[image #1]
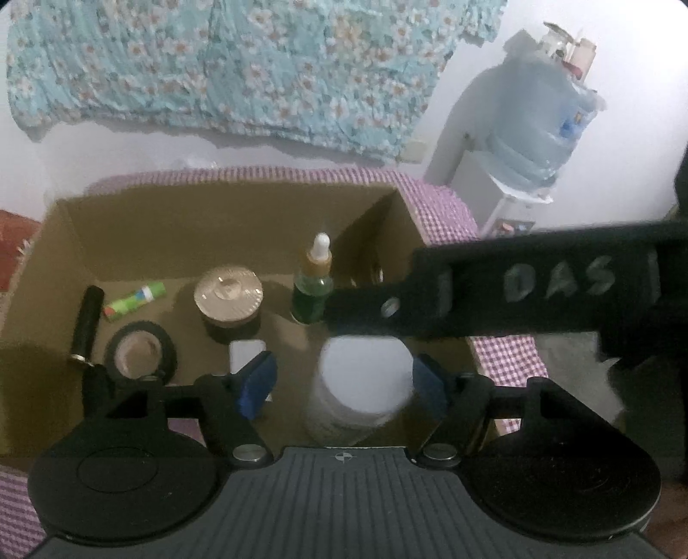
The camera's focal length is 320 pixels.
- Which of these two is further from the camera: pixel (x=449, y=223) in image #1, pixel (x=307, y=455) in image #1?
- pixel (x=449, y=223) in image #1
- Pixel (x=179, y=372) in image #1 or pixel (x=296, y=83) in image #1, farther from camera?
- pixel (x=296, y=83) in image #1
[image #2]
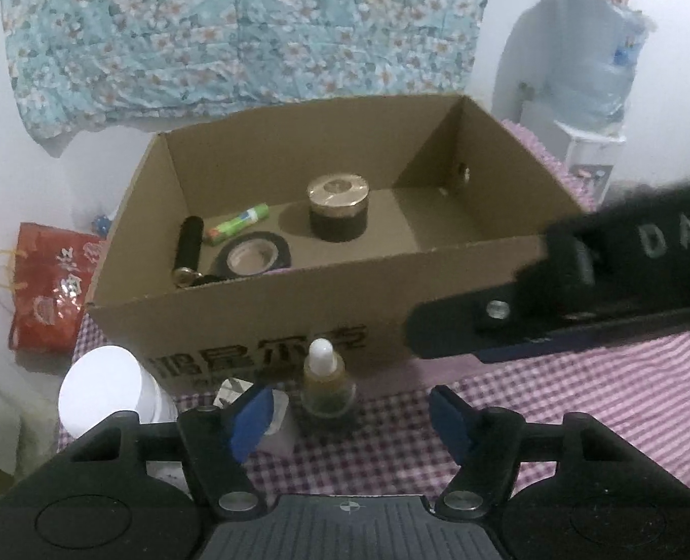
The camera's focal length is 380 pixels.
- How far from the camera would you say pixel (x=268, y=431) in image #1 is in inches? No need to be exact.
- 9 inches
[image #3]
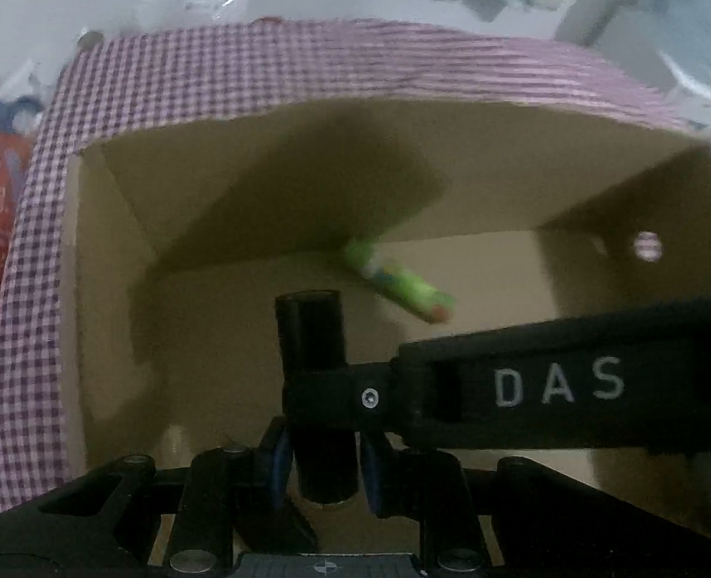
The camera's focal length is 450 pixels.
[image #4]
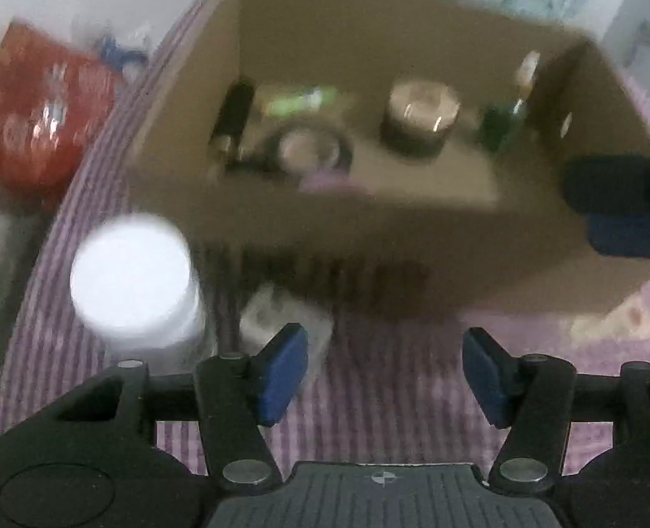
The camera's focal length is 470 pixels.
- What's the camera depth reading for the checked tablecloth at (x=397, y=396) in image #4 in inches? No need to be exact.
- 10 inches
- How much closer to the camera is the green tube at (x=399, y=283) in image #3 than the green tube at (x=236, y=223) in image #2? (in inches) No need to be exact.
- 5 inches
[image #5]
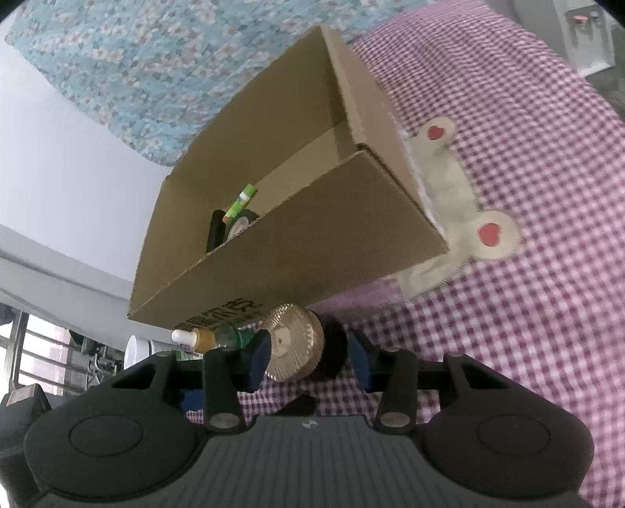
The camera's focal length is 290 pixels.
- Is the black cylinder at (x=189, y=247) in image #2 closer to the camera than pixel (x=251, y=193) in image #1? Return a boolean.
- false
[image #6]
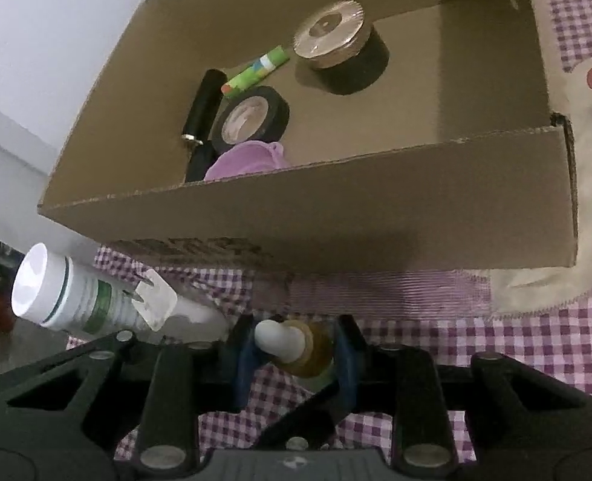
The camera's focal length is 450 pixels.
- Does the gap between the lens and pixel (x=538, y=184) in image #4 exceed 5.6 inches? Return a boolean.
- true
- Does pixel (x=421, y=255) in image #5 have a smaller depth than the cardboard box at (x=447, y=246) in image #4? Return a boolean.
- true
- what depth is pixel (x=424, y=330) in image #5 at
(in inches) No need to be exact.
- 6 inches
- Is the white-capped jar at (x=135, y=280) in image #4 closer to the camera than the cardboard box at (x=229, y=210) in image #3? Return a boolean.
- true
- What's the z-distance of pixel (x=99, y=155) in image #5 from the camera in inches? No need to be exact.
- 31 inches
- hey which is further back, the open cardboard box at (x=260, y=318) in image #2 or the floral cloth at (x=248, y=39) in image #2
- the floral cloth
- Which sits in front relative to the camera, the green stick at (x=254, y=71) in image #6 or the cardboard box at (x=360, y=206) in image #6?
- the cardboard box
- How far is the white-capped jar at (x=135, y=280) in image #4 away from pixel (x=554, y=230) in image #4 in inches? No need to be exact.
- 7 inches
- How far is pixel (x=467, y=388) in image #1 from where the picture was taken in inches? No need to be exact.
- 4 inches
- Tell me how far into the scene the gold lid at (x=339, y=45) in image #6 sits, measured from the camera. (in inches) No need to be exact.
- 10 inches
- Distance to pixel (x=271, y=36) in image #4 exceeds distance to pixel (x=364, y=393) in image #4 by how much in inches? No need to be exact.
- 4 inches
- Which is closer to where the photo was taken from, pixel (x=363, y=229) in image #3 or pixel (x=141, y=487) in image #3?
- pixel (x=141, y=487) in image #3
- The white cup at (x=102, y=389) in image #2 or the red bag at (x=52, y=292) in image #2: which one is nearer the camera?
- the white cup
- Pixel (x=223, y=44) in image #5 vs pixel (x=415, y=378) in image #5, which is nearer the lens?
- pixel (x=415, y=378) in image #5
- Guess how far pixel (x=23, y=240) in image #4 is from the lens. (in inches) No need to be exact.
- 33 inches
